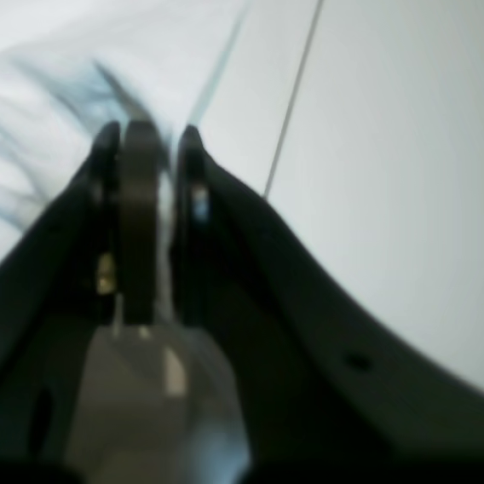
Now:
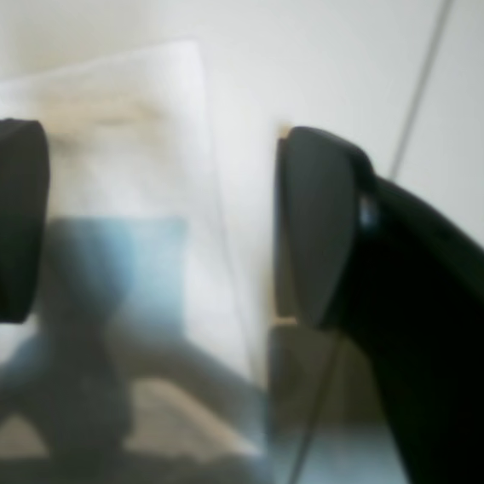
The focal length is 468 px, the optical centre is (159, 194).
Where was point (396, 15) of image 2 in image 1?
[278, 22]
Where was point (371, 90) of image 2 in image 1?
[266, 69]
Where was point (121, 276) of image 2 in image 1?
hidden
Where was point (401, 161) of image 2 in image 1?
[292, 115]
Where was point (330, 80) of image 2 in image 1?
[237, 64]
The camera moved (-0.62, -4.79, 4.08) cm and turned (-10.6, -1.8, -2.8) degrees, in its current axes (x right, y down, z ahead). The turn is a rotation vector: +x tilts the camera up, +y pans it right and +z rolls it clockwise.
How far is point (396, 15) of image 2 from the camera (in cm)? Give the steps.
Same point in image 1: (278, 22)
Lens distortion: small
With the camera's turn undone = (278, 22) rotated by (10.6, 1.8, 2.8) degrees = (317, -80)
Disparity in y = -80 - 15 = -95 px
Pixels from centre = -80 - 194 = -274 px
Depth = (focal length × move down - pixels from centre × move ahead) / disparity = (468 × (-4.79) - (-274) × 4.08) / (-95) = (-2241.72 - (-1117.92)) / (-95) = -1123.8 / (-95) = 11.8 cm
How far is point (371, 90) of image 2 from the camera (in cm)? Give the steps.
Same point in image 1: (266, 69)
Lens distortion: small
With the camera's turn undone = (266, 69) rotated by (10.6, 1.8, 2.8) degrees = (298, -25)
Disparity in y = -25 - 90 = -115 px
Pixels from centre = -25 - 194 = -219 px
Depth = (focal length × move down - pixels from centre × move ahead) / disparity = (468 × (-4.79) - (-219) × 4.08) / (-115) = (-2241.72 - (-893.52)) / (-115) = -1348.2 / (-115) = 11.7 cm
